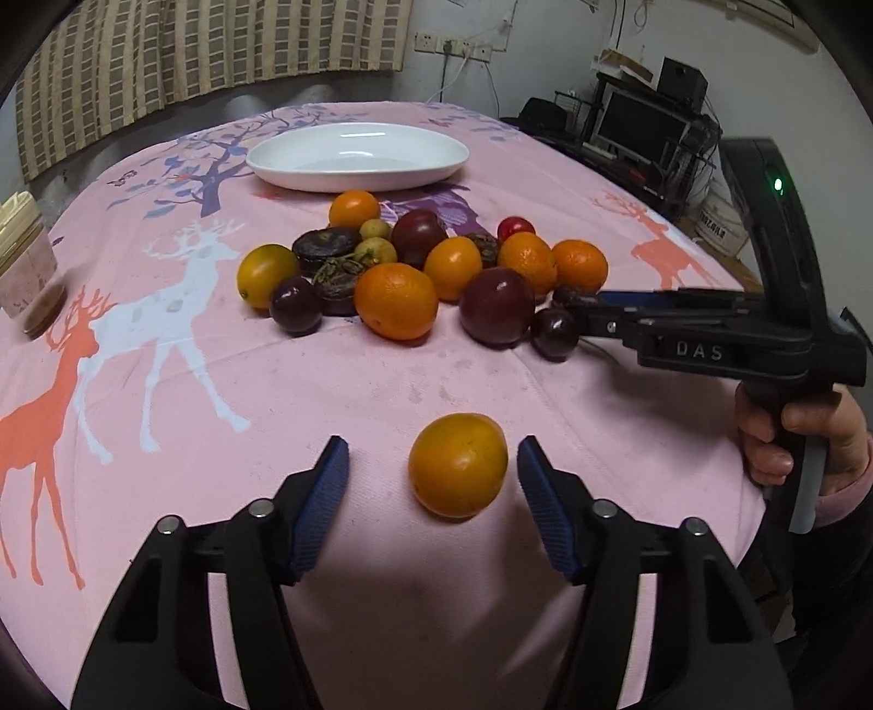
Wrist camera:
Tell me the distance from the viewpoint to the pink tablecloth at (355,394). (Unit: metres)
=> 0.15
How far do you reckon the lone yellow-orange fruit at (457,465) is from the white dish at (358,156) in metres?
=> 0.40
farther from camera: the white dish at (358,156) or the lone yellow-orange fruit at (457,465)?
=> white dish
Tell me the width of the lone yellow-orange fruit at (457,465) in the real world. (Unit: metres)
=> 0.03
